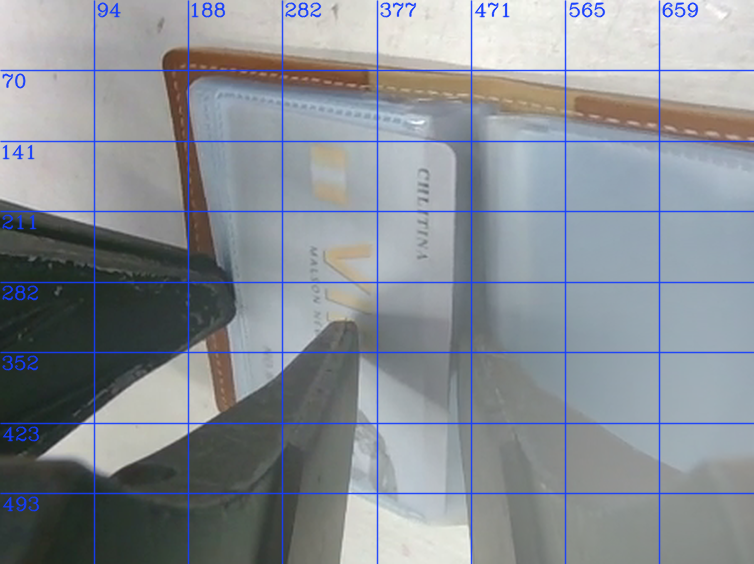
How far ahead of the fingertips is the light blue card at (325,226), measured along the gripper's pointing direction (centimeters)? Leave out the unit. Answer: 1.5
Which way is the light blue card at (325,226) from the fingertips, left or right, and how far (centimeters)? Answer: 1.6 to the left
